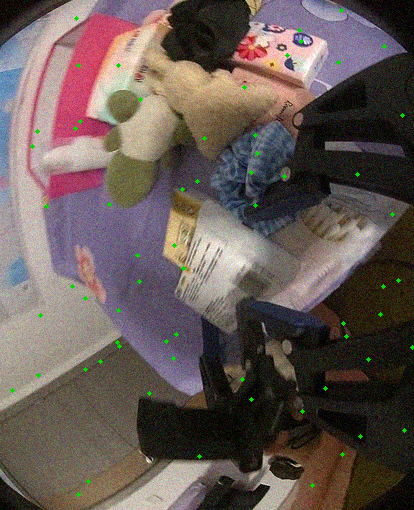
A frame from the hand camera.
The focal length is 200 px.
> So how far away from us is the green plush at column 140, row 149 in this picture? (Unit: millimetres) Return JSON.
{"result_mm": 146}
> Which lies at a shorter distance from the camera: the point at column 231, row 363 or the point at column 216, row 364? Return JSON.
{"result": "point at column 216, row 364"}
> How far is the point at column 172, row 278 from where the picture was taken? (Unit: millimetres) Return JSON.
{"result_mm": 247}
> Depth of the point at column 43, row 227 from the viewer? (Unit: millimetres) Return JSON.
{"result_mm": 426}
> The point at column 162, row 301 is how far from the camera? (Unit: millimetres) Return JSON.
{"result_mm": 281}
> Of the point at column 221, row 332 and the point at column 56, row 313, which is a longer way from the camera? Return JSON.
{"result": "point at column 56, row 313"}
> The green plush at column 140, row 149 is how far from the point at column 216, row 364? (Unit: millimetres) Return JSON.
{"result_mm": 226}
